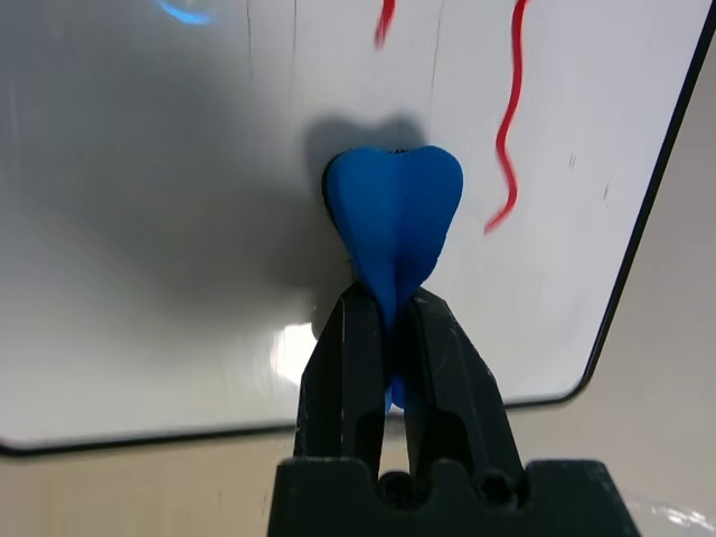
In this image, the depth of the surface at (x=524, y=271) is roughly 152 mm.
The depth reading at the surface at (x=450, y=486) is 61 mm.
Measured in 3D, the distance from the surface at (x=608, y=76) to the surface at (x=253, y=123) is 111 mm.
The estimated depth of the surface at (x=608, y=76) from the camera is 136 mm.
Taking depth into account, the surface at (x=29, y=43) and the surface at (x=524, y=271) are 149 mm apart.
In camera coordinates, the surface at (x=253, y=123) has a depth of 110 mm.
